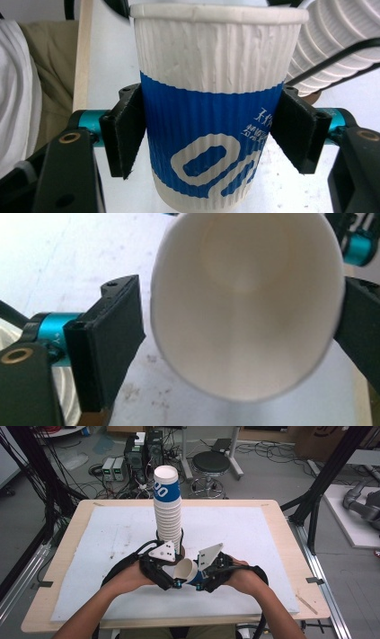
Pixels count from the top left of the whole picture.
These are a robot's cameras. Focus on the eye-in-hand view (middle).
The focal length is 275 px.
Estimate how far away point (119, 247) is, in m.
0.292
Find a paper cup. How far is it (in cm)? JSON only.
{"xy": [248, 290], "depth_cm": 13.5}
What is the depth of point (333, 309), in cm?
9.5
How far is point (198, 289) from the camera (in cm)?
12.1
